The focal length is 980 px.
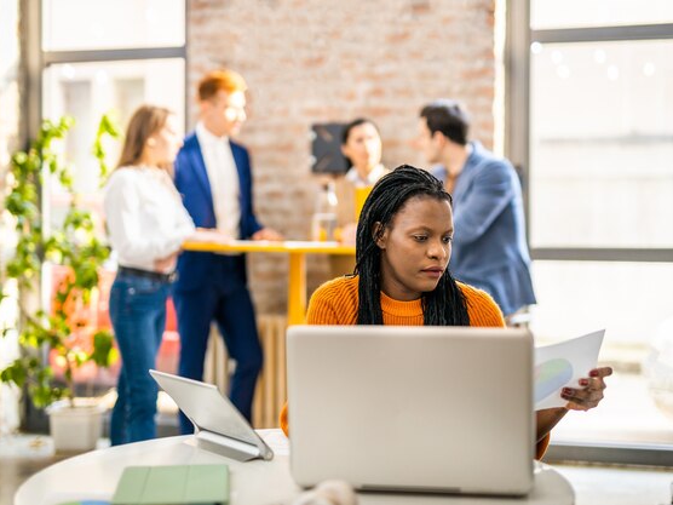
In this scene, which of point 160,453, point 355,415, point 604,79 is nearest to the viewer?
point 355,415

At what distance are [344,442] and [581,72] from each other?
11.4ft

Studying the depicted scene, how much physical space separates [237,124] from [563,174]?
154cm

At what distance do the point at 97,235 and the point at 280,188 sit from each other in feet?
3.42

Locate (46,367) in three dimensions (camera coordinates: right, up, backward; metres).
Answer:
(-1.44, -0.57, -4.85)

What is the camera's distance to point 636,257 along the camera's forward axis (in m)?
4.44

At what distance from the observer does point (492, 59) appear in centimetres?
441

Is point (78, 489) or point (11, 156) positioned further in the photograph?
point (11, 156)

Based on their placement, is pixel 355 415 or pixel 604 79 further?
pixel 604 79

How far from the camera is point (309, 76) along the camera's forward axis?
15.1 ft

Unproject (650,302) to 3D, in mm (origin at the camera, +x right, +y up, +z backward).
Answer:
(1427, -225, -4428)

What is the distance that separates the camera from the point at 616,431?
14.8ft

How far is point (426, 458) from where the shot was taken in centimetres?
143

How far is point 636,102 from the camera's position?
445cm

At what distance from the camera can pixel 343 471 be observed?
4.77 ft

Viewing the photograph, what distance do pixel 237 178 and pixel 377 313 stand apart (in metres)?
2.28

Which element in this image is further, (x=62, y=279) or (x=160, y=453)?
(x=62, y=279)

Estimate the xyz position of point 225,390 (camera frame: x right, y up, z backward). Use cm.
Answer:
(-53, -66, -466)

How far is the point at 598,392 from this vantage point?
177 centimetres

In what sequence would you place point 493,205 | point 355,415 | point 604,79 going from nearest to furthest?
point 355,415
point 493,205
point 604,79

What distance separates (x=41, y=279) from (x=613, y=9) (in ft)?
10.3

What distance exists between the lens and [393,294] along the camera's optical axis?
2158 millimetres

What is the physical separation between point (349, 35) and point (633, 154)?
1.42 meters
